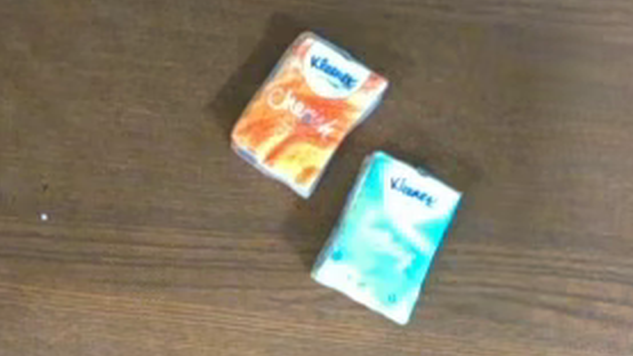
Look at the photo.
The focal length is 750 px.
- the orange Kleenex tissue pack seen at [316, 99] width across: 5 cm
